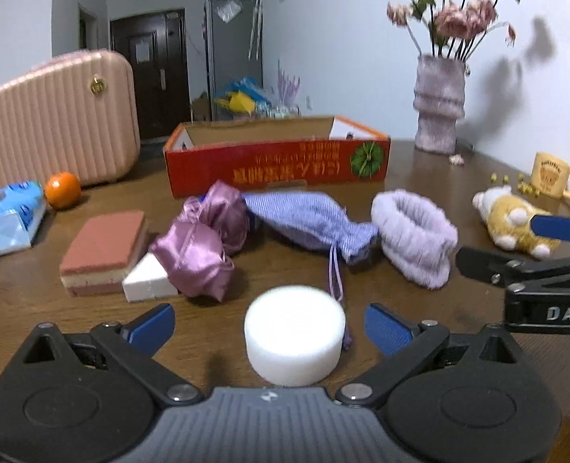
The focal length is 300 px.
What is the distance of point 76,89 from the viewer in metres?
0.356

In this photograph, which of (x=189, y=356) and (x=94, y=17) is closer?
(x=189, y=356)

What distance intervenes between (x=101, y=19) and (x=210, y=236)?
4.680m

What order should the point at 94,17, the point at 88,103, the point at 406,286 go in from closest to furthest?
the point at 406,286 → the point at 88,103 → the point at 94,17

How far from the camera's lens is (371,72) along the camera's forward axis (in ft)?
3.880

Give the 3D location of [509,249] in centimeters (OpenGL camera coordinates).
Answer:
(25.2, -1.9, -26.5)

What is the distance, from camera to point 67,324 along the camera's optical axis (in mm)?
186

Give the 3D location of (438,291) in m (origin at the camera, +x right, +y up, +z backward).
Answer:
(0.133, -0.051, -0.229)

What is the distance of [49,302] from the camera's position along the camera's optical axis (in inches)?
8.01

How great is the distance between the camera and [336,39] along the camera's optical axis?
1.370 m

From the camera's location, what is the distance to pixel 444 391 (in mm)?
55

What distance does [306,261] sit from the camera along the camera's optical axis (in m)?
0.269

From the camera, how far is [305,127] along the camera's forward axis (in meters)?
0.606

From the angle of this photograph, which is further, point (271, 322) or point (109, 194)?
point (109, 194)

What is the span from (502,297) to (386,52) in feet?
3.887

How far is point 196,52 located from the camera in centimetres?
384.9

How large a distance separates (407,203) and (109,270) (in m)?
0.270

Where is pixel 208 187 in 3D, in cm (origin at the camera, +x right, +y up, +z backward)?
(-10.3, 6.1, -39.6)

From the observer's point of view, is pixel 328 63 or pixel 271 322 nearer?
pixel 271 322

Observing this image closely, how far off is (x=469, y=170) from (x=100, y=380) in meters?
0.671

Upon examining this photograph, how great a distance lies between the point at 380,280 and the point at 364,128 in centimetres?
34.2

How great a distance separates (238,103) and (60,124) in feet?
7.617

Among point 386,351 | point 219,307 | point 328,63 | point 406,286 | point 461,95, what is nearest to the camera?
point 386,351
